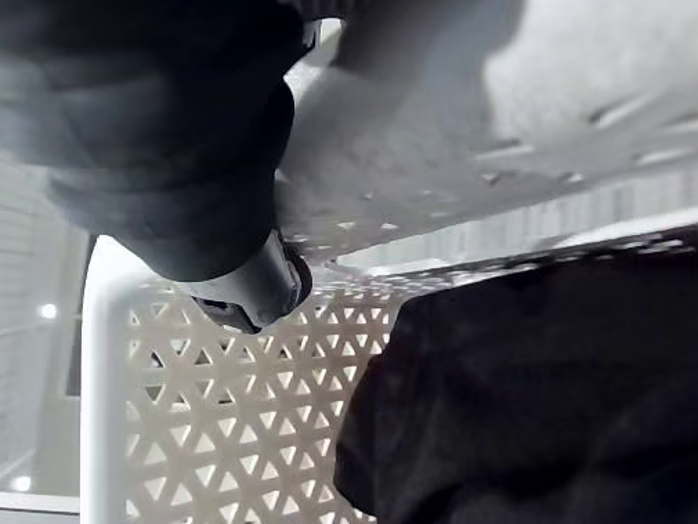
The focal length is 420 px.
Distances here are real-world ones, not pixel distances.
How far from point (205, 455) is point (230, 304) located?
107mm

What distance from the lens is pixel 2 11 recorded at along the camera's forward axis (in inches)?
1.44

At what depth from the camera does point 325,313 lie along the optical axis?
22.1 centimetres

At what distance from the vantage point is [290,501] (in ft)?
0.65

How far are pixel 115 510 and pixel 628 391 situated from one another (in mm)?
165

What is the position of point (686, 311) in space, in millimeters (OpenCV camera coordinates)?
(93, 14, 121)

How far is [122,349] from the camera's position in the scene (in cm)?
13.8

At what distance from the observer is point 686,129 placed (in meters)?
0.07

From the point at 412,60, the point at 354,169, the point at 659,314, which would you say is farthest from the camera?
the point at 659,314

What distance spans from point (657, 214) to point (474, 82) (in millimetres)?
47

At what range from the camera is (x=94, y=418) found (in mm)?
133

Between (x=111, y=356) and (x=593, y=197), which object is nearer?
(x=593, y=197)

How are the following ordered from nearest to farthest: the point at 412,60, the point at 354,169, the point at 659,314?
the point at 412,60 < the point at 354,169 < the point at 659,314

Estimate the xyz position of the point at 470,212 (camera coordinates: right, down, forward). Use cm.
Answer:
(2.7, -1.1, 9.6)

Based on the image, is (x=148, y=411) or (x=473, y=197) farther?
(x=148, y=411)

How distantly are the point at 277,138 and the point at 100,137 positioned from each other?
25 millimetres

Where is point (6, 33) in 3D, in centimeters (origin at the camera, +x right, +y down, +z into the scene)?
(-3.4, -2.2, 3.8)

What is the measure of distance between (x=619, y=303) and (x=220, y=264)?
0.12 meters

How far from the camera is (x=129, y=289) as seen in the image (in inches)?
4.84

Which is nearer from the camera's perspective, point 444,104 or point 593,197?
point 444,104

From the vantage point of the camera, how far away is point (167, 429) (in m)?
0.16

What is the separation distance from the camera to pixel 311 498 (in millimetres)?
203

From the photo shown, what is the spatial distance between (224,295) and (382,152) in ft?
0.15
